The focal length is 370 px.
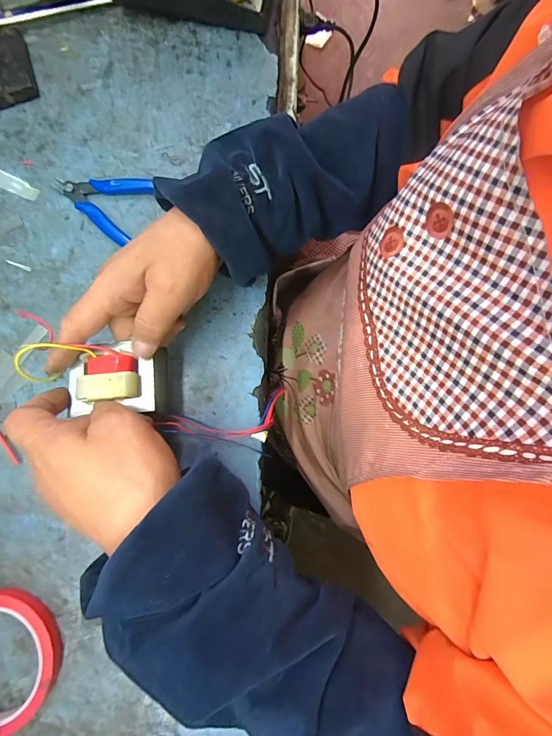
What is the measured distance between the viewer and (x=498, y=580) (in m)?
0.154

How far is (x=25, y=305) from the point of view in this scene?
13.71 inches

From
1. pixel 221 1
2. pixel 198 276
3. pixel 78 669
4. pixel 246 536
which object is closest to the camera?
pixel 246 536

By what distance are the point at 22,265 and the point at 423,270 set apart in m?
0.361

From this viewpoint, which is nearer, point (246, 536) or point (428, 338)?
point (428, 338)

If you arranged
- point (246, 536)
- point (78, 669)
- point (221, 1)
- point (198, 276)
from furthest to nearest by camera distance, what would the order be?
point (221, 1) > point (78, 669) > point (198, 276) > point (246, 536)

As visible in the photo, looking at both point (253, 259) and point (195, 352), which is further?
point (195, 352)

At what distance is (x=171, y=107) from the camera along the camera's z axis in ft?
1.235

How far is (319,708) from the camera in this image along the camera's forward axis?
0.686 feet

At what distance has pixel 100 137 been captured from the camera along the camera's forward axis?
37.0 centimetres

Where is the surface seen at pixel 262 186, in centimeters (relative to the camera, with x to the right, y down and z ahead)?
(-1.0, -14.1, 28.2)

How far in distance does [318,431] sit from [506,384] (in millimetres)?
205

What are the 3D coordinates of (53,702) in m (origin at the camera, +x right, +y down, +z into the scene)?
(-0.175, 0.261, 0.303)

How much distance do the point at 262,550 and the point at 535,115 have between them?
26.0cm

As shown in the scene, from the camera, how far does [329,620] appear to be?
0.226 meters

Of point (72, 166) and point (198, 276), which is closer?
point (198, 276)

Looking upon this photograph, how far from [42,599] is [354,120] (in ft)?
1.554

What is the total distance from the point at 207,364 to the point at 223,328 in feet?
0.117

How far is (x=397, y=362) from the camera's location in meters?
0.210

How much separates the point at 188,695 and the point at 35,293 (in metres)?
0.337

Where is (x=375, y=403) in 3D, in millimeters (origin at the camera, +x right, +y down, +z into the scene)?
(59, 20, 224)

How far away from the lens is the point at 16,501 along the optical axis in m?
0.323

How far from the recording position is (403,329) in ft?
0.674
